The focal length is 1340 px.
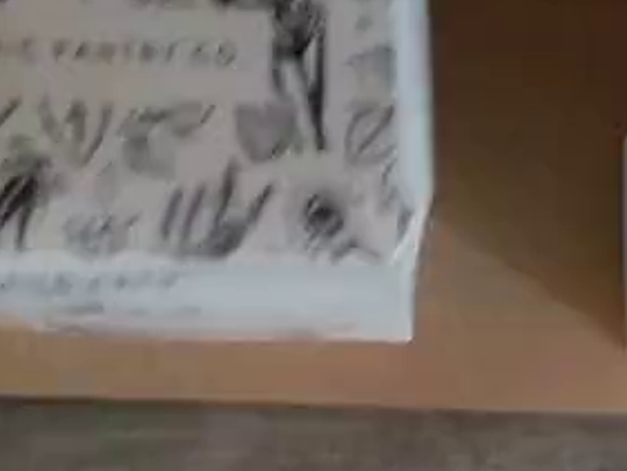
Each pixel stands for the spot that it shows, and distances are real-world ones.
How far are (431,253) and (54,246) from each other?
0.628 ft

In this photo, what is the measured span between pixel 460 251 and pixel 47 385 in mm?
127

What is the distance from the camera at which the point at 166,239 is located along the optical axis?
0.218 meters

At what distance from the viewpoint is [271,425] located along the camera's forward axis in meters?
0.465

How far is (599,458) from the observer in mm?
454

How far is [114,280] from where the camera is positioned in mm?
238

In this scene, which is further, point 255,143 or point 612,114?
point 612,114

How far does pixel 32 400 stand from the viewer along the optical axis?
47.1cm

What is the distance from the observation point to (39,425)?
0.471 meters

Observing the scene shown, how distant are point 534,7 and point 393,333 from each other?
0.111 m

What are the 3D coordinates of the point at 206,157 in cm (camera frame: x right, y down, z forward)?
(-1.7, -1.2, 21.6)

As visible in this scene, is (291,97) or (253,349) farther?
(253,349)

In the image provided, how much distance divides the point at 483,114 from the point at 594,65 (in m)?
0.036

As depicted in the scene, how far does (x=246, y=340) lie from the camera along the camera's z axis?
0.395 meters

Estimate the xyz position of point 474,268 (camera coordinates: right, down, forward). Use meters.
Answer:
(0.047, 0.010, 0.394)

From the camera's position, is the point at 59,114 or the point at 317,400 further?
the point at 317,400

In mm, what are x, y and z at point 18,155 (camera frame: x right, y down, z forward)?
(-46, -12, 220)

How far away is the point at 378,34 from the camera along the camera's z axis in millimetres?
213

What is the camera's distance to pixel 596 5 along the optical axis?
0.400 meters

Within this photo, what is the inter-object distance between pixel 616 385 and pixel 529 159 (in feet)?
0.235

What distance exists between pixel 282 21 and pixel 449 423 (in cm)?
26.9
